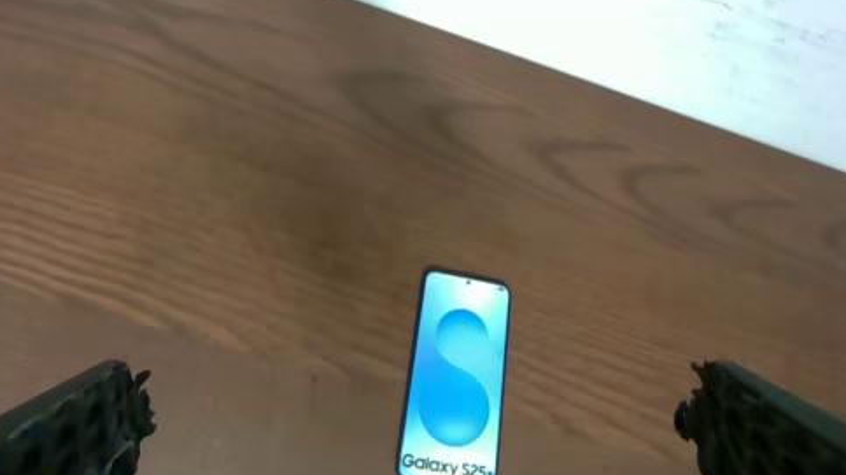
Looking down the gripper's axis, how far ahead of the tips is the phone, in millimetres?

273

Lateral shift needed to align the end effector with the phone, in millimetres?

right: 38

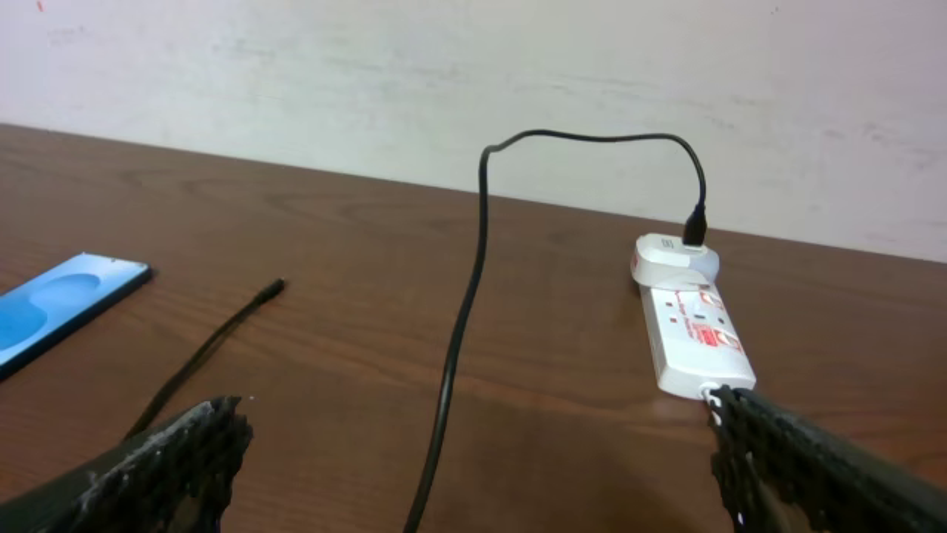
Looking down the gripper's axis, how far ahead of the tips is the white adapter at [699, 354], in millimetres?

213

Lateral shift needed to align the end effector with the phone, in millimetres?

left: 315

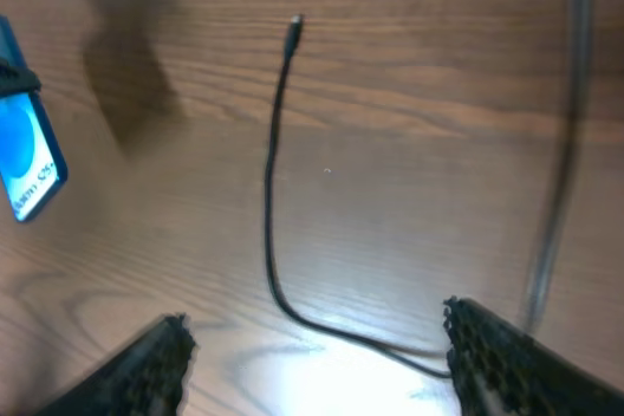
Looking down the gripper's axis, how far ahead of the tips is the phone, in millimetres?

192

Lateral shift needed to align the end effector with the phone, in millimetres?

left: 203

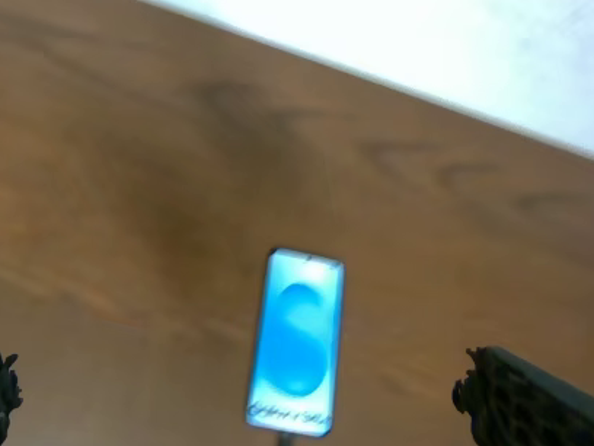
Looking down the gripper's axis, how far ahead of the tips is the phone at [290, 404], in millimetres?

222

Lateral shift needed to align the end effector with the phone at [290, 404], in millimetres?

right: 49

